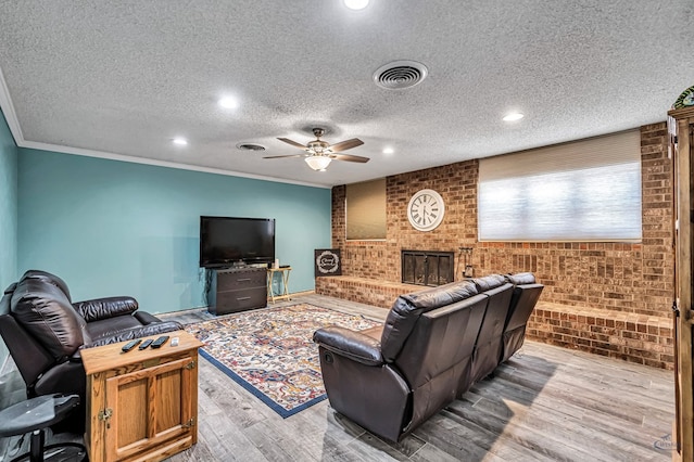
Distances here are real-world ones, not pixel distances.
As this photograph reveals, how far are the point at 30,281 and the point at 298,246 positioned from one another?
4760 millimetres

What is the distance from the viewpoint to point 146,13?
1.67 meters

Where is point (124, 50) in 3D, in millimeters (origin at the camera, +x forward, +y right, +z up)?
(2016, -1436, 1167)

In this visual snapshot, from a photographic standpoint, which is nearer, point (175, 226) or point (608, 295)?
point (608, 295)

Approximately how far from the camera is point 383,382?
6.30 feet

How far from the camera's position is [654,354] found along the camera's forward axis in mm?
3147

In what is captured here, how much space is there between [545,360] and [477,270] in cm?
180

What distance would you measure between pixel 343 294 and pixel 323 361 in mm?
4200

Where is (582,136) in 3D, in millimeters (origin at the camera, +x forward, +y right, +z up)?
(3788, 2864, 1154)

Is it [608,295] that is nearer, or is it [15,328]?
[15,328]

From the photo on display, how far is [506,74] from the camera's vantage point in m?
2.32

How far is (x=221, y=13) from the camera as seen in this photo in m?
1.67

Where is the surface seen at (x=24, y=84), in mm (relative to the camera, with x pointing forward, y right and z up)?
(2452, -2529, 1154)

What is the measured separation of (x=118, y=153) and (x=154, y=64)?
3124mm

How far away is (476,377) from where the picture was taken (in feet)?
8.55

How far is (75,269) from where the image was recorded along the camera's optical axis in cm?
430

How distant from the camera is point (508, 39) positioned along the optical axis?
6.22ft

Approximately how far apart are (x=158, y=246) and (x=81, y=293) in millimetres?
1113

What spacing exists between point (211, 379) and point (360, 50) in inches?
118

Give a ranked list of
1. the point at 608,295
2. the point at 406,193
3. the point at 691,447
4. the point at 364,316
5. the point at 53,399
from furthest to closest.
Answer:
the point at 406,193, the point at 364,316, the point at 608,295, the point at 53,399, the point at 691,447

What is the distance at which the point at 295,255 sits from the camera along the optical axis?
6835 mm

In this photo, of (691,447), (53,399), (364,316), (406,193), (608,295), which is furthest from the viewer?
(406,193)

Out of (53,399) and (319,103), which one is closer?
(53,399)
